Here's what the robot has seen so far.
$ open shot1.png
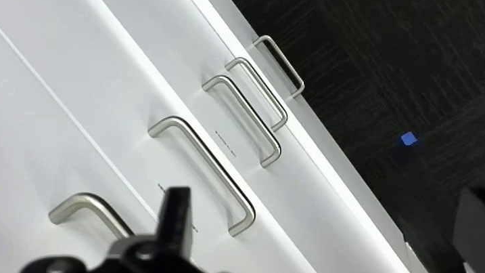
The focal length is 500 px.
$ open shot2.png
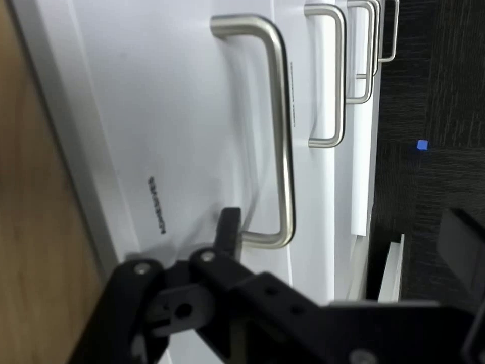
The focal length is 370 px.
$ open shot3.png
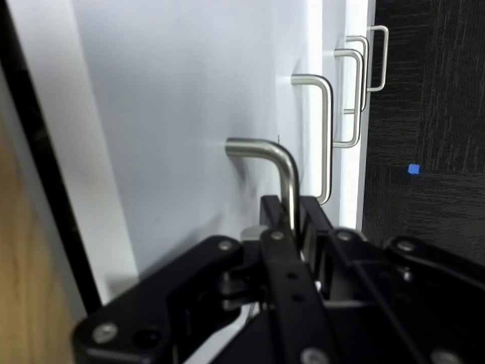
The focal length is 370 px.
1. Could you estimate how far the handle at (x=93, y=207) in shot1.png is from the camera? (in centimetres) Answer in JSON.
{"answer_cm": 24.1}
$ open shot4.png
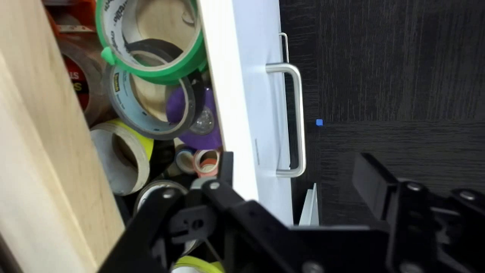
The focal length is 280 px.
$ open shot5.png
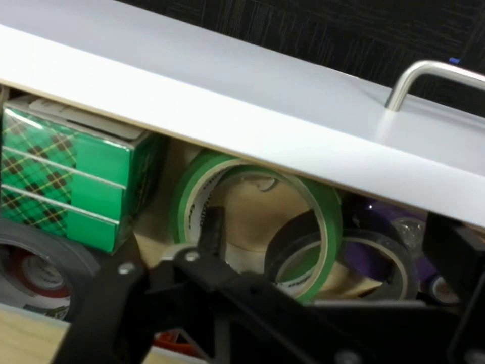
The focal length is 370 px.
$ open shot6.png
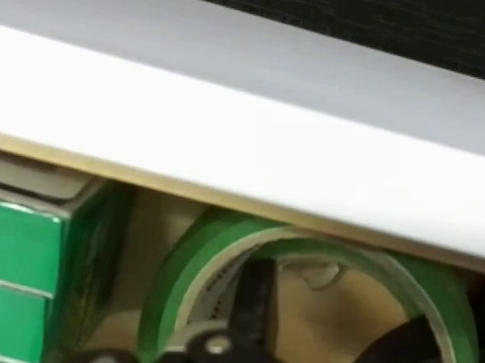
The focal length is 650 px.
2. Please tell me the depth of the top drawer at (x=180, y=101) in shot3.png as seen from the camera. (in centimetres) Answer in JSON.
{"answer_cm": 13.2}
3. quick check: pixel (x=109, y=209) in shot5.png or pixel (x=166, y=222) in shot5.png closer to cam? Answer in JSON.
{"answer": "pixel (x=109, y=209) in shot5.png"}
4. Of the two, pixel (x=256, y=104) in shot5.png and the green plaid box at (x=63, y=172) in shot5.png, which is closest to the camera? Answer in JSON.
{"answer": "pixel (x=256, y=104) in shot5.png"}
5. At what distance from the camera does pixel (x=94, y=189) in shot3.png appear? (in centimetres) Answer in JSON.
{"answer_cm": 9.9}
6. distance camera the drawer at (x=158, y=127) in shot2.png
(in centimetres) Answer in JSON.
{"answer_cm": 12.4}
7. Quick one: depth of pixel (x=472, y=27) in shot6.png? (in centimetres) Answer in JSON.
{"answer_cm": 89.7}
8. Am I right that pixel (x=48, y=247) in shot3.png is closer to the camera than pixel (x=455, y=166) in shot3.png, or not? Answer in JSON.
{"answer": true}
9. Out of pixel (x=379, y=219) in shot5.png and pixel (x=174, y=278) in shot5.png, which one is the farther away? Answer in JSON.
{"answer": "pixel (x=379, y=219) in shot5.png"}
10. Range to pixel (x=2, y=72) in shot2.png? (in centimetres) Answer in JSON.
{"answer_cm": 7.8}
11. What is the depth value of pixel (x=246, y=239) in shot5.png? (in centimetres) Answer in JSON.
{"answer_cm": 28.1}
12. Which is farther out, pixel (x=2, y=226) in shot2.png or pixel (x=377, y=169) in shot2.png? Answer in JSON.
{"answer": "pixel (x=377, y=169) in shot2.png"}
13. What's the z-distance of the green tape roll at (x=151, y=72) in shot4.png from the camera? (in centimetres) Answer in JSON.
{"answer_cm": 21.9}
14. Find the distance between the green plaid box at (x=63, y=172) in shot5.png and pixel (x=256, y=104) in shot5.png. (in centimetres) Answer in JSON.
{"answer_cm": 11.7}
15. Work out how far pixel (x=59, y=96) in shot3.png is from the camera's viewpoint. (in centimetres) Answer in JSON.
{"answer_cm": 8.8}
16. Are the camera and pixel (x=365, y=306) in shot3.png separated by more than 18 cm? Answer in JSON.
{"answer": false}
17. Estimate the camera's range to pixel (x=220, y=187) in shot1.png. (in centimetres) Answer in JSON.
{"answer_cm": 43.0}
